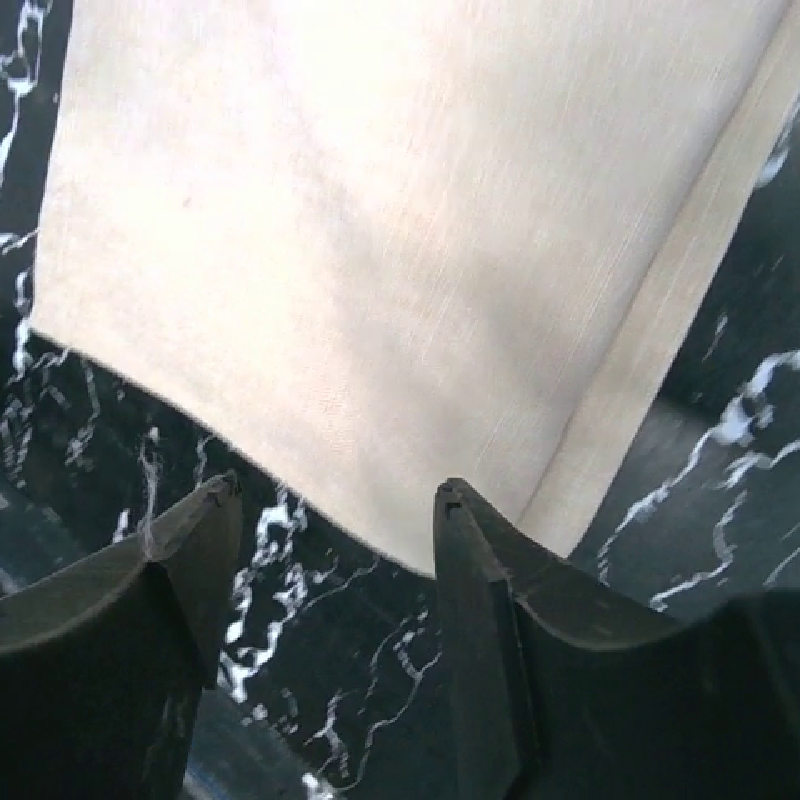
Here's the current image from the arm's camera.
Can you confirm the plain tan woven cloth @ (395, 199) lies to the right of the end effector?
Options: No | Yes
Yes
How far in the gripper's pointing direction does the plain tan woven cloth lie beyond the fingertips?
Options: 0.115 m | 0.189 m
0.115 m
